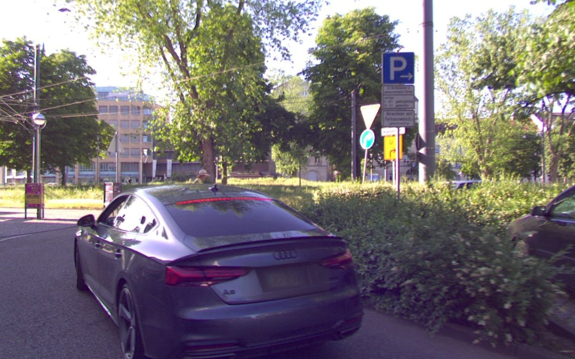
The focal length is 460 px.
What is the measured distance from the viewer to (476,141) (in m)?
60.4

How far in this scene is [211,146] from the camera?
97.0 feet

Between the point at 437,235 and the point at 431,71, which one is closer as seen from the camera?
the point at 437,235

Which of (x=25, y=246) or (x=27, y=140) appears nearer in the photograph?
(x=25, y=246)

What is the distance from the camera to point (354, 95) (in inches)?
1375

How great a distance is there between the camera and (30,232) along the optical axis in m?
12.0

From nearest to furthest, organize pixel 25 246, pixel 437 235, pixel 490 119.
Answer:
pixel 437 235, pixel 25 246, pixel 490 119

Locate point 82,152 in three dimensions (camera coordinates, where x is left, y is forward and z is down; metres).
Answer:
(18.95, 40.40, -2.43)

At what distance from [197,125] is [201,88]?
14.4 feet

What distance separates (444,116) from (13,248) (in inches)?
2175

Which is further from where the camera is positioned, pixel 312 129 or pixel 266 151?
pixel 312 129

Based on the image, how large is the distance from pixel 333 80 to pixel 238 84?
28.7 feet

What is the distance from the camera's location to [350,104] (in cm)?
3443

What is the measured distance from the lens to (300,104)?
7845cm

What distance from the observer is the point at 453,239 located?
183 inches

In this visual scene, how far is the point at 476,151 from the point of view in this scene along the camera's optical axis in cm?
6174

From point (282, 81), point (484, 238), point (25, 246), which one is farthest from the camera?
point (282, 81)

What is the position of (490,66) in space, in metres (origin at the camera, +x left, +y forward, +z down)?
(-15.66, 37.42, -8.61)

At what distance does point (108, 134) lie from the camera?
52.7 m

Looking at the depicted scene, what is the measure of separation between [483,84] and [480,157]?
26.5 meters

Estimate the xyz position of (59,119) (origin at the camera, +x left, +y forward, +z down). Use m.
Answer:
(18.33, 34.96, -4.73)

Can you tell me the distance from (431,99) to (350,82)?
109ft

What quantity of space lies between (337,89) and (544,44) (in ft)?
91.8
